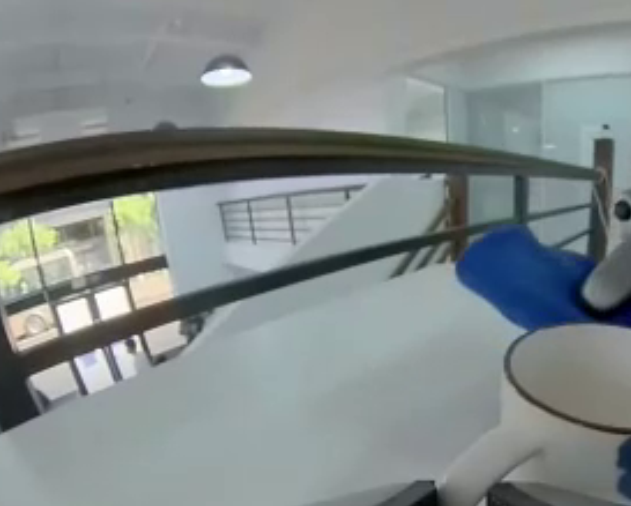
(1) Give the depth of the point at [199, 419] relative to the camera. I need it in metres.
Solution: I'd say 0.282 m.
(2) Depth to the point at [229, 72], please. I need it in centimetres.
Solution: Approximately 398.8 cm.
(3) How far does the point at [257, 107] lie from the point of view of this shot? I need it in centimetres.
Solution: Maybe 574.3 cm.
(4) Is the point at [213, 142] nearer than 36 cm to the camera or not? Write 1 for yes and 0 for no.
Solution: 0
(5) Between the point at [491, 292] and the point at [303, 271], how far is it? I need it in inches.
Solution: I get 19.4 in.
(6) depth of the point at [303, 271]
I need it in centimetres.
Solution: Somewhere near 66.0 cm.
